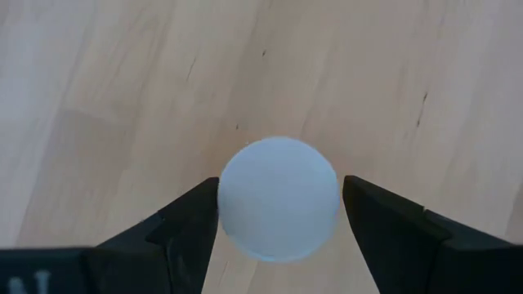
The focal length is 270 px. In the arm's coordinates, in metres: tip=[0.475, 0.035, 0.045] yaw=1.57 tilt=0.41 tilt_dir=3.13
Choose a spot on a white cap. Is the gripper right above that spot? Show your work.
White cap: pixel (279, 198)
Going straight down, the gripper lands at: (285, 190)
Error right in the image ~ -0.004 m
Error up in the image ~ -0.001 m
Image right, in the arm's axes = (cos(yaw), sin(yaw)) = (cos(1.57), sin(1.57)) = (0.001, 1.000)
Image up, in the arm's axes = (-sin(yaw), cos(yaw)) = (-1.000, 0.001)
Move = error right * image right + error up * image up = -0.004 * (0.001, 1.000) + (-0.001) * (-1.000, 0.001) = (0.001, -0.004) m
New position = tip + move = (0.475, 0.035) + (0.001, -0.004) = (0.476, 0.031) m
Length of the move = sqrt(0.001**2 + (-0.004)**2) = 0.004 m
Lined up (within 0.02 m)? 0.004 < 0.02, so yes
